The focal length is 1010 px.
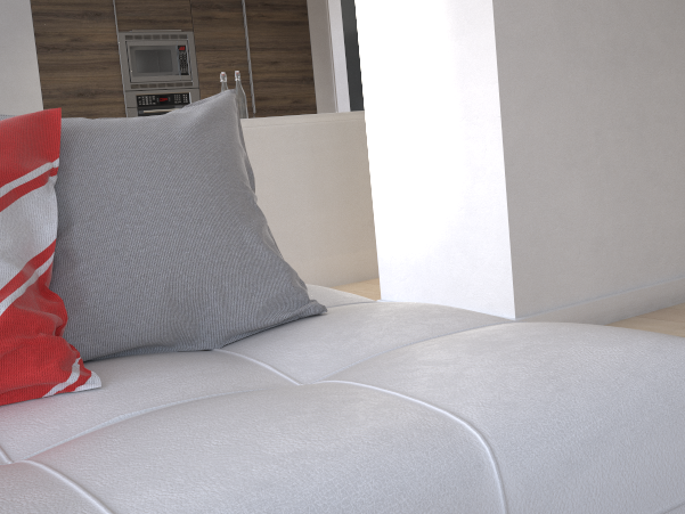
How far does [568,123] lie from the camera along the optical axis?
340 centimetres

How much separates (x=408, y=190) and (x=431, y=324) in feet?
6.68

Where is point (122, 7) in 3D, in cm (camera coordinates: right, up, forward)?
(-160, 182, 751)

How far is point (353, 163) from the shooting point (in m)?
5.04

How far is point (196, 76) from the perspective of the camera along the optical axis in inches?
310

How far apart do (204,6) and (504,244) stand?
205 inches

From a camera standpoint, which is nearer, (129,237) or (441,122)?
(129,237)

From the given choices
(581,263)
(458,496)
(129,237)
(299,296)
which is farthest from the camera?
(581,263)

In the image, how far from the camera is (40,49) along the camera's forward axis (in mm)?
7207

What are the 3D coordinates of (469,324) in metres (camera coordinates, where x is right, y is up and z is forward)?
(0.21, -0.11, 1.68)

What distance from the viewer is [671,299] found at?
12.3 ft

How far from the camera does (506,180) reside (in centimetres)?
325

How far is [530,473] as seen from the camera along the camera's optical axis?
117 cm

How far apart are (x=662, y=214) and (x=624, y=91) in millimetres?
501

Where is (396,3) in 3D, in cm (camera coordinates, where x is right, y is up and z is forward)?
(19, 90, 358)

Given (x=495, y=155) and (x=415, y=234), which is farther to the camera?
(x=415, y=234)

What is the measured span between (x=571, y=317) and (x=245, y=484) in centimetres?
256

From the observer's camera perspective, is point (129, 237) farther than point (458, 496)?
Yes

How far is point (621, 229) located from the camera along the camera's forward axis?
358 centimetres

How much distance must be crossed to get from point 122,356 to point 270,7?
692 cm

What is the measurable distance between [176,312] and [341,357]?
0.93ft

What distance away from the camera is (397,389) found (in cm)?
131

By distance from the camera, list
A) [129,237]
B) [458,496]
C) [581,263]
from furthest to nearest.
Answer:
[581,263]
[129,237]
[458,496]
